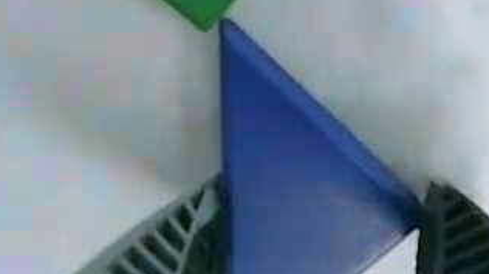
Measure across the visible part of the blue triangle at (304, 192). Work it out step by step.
Physical size ≈ 3.0 cm
Edges: (226, 195), (409, 190)
Size in pixels = √((409 - 226)² + (195 - 190)²) = 183 px
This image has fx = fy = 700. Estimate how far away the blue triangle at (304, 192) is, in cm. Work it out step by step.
Distance = focal length × physical size / size in pixels = 700 × 3.0 / 183 = 11.5 cm
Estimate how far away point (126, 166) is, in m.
0.122
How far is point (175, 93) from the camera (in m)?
0.117
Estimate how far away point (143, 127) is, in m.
0.119
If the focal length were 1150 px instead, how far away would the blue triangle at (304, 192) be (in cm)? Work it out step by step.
Distance = focal length × physical size / size in pixels = 1150 × 3.0 / 183 = 18.9 cm
